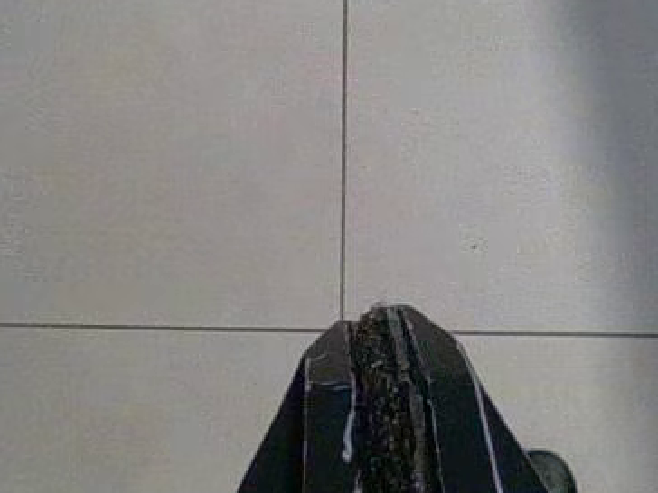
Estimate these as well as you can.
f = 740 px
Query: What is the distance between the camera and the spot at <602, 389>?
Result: 66 centimetres
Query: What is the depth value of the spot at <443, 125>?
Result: 71 centimetres
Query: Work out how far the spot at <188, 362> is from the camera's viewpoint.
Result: 69 centimetres
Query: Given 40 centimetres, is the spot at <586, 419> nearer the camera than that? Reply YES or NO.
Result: NO
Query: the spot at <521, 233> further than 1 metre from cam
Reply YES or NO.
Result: NO
